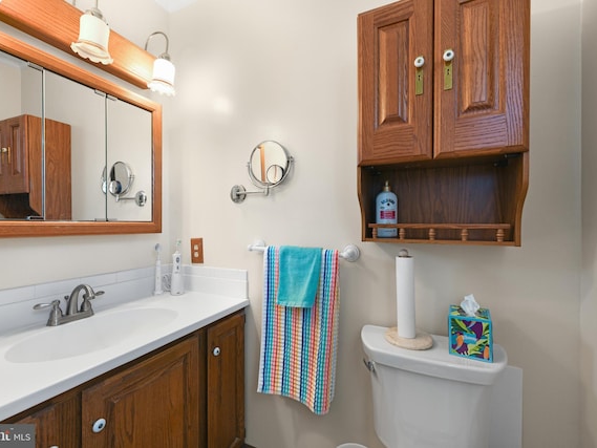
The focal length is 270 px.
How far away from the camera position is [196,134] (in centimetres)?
154

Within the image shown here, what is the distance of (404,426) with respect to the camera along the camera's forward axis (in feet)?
3.05

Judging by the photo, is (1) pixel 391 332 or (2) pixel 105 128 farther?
(2) pixel 105 128

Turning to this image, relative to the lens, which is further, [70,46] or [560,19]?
[70,46]

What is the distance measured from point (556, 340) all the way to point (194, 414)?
135 centimetres

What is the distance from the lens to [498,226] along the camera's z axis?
0.85 metres

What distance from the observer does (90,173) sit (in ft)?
4.08

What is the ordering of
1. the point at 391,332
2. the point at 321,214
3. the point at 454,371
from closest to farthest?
the point at 454,371 < the point at 391,332 < the point at 321,214

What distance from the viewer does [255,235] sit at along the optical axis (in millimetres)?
1403

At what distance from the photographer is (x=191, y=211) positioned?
5.15ft

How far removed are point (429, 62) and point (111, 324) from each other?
159 centimetres

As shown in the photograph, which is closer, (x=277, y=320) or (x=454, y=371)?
(x=454, y=371)

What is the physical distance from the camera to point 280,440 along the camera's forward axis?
1348 millimetres

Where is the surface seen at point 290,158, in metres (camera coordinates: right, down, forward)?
(-0.04, -0.31, 1.30)

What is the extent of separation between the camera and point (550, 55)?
915mm

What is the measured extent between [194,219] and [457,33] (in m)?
1.42

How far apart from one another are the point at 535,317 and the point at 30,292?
1.86 m

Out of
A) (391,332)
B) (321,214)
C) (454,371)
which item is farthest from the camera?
(321,214)

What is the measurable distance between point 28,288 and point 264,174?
1.04 m

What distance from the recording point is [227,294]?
1.46 meters

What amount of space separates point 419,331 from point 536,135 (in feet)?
2.67

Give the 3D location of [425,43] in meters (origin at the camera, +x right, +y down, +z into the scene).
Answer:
(0.41, -0.58, 0.88)

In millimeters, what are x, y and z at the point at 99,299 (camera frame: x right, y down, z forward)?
(-923, 350, 1261)
